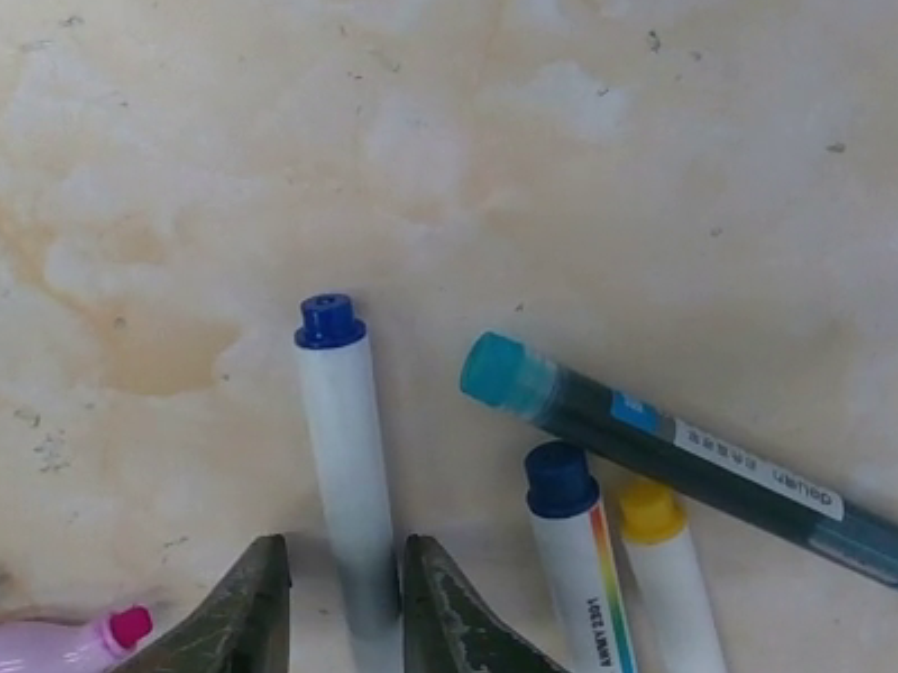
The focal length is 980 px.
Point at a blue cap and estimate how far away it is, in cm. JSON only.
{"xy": [560, 496], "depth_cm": 13.8}
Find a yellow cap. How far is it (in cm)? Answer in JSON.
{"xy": [647, 501], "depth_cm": 14.1}
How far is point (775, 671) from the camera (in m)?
0.165
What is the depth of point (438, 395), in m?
0.141
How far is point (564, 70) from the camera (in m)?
0.121
